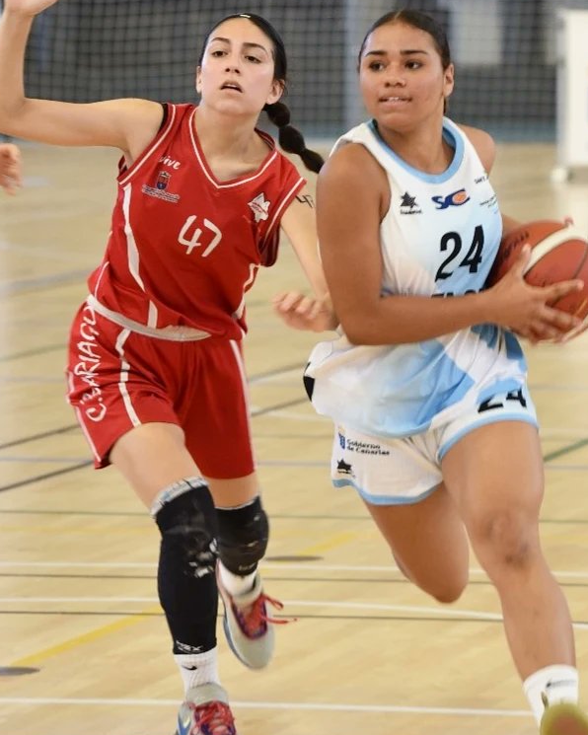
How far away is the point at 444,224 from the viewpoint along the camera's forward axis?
7.34 meters

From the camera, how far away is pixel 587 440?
1425 cm

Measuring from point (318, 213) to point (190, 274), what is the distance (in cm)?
103

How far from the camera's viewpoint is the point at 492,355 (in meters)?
7.46

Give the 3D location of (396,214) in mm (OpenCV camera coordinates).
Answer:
(201, -300, 7334)

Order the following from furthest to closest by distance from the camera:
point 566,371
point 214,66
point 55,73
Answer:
point 55,73 > point 566,371 > point 214,66

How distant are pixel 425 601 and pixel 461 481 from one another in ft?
9.71

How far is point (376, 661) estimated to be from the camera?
8.97 metres

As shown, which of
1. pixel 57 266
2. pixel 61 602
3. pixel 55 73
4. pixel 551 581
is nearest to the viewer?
pixel 551 581

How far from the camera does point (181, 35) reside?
44.3 m

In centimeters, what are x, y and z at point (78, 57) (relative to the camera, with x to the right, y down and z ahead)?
(-253, -363, 4377)

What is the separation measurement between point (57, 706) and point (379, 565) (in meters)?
2.63

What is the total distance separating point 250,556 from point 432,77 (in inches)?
68.3

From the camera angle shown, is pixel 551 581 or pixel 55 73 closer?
pixel 551 581

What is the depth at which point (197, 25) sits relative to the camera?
1741 inches

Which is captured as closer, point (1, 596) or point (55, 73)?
point (1, 596)

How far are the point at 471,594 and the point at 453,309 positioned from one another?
311 centimetres

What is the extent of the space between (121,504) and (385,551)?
160 cm

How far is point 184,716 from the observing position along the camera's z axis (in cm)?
774

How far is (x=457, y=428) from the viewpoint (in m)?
7.25

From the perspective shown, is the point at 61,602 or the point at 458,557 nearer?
the point at 458,557

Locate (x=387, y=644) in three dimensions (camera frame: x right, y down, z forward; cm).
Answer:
(23, 69, 924)

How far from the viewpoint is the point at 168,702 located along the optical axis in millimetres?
8453
